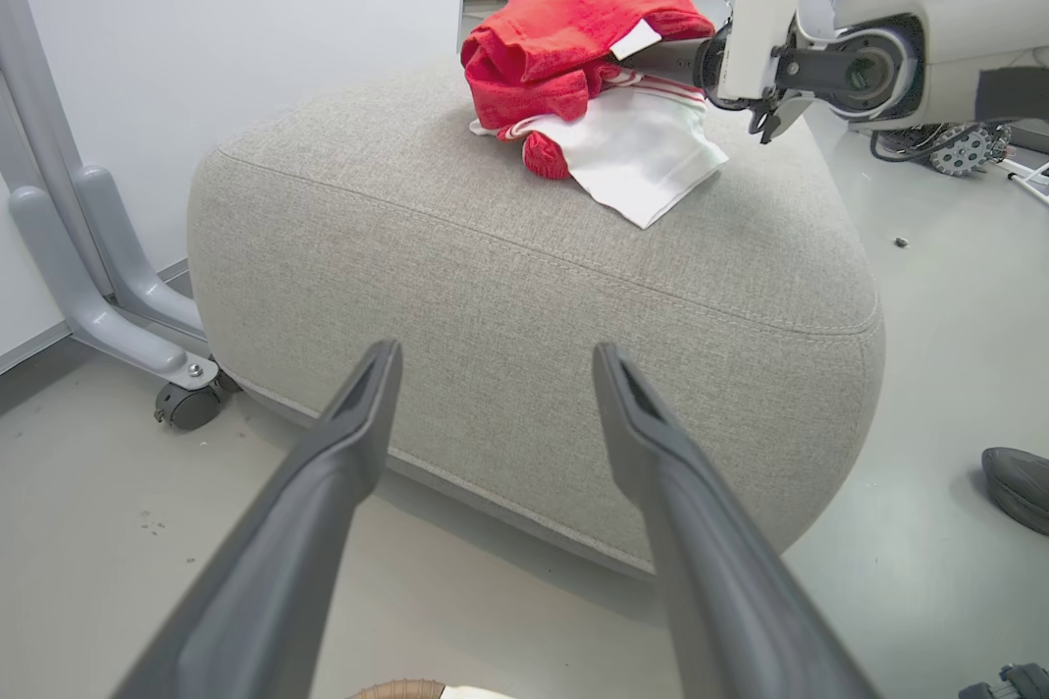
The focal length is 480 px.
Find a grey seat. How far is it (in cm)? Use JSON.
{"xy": [493, 266], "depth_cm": 30.2}
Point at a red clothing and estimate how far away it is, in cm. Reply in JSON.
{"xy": [572, 52], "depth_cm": 29.2}
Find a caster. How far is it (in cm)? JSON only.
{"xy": [189, 403], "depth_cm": 52.6}
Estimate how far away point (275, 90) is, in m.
0.727
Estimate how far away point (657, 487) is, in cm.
7.6
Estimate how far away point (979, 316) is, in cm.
99.0
